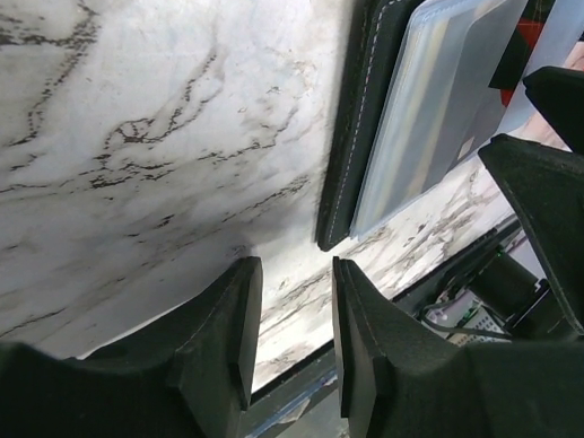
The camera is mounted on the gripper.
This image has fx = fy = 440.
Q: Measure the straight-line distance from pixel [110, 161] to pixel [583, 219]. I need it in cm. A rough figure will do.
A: ~15 centimeters
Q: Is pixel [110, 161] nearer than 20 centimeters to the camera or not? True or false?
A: True
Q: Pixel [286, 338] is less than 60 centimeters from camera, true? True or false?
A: True
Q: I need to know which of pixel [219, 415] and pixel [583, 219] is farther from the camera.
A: Pixel [583, 219]
